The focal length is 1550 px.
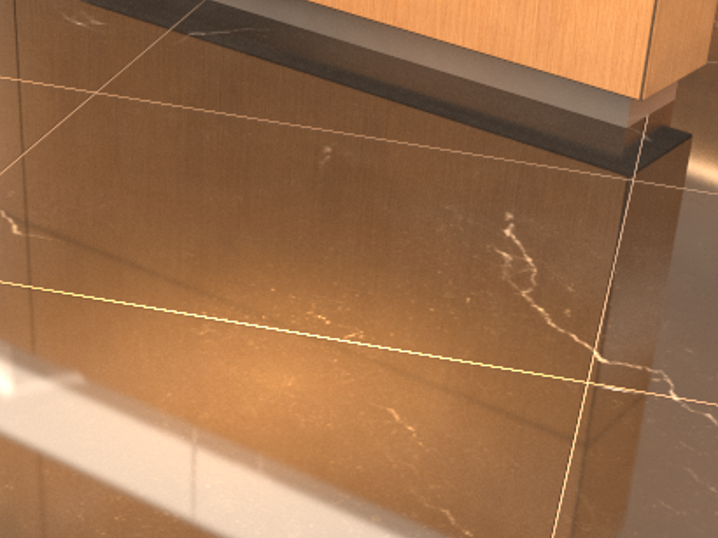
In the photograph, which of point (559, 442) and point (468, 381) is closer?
point (559, 442)

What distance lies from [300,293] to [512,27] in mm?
1292

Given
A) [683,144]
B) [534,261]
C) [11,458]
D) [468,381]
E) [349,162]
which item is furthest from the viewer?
[683,144]

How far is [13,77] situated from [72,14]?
52cm

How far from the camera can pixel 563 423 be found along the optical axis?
106 inches

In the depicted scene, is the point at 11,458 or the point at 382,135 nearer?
the point at 11,458

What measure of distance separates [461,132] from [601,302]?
907mm

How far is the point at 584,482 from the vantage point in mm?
2531

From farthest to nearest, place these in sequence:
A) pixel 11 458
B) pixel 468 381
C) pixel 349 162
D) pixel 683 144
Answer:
pixel 683 144
pixel 349 162
pixel 468 381
pixel 11 458

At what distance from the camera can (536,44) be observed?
4.02 m

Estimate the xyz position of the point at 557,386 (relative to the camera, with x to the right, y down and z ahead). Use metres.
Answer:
(0.36, 0.21, 2.81)

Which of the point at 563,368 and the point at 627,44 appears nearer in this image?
the point at 563,368

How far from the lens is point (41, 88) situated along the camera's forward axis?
395 centimetres

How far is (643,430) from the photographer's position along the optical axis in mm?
2690

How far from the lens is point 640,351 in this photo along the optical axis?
9.67ft

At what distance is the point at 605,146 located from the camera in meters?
3.89

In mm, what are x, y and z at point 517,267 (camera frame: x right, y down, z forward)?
(331, -4, 3239)

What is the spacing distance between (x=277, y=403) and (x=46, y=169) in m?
1.08

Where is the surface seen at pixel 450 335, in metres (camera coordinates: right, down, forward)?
(0.17, 0.13, 2.96)

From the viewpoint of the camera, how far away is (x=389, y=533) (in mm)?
2379

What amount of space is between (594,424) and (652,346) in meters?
0.34

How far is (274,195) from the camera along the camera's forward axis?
3480 mm

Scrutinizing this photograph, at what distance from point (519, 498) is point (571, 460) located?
157 millimetres
